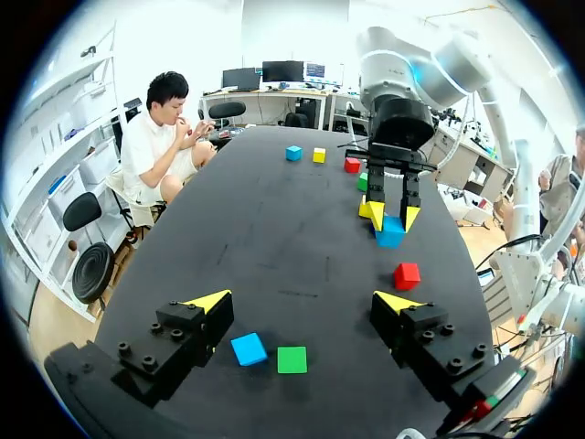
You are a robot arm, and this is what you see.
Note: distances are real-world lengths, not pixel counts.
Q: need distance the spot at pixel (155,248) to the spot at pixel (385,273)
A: 0.400 meters.
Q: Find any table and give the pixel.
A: (311,238)
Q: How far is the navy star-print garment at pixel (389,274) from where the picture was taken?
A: Not in view.
